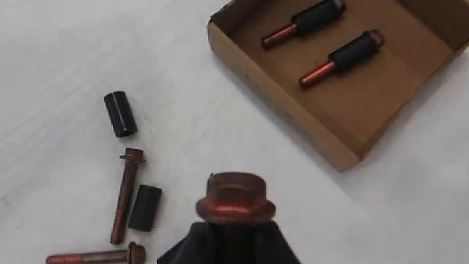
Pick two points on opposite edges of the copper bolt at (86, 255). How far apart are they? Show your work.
Actual span ≈ 7.2 cm
Edge pixels: (51, 255), (145, 255)
Apparent span = 145 - 51 = 94 px
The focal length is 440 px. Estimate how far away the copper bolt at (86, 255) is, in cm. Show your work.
Distance from the camera = focal length × actual span / apparent span = 440 × 7.2 / 94 = 33.7 cm
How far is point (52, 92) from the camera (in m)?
0.36
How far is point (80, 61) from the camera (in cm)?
37.0
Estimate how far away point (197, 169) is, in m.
0.35
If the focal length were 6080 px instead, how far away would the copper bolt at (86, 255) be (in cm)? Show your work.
Distance from the camera = focal length × actual span / apparent span = 6080 × 7.2 / 94 = 465.7 cm
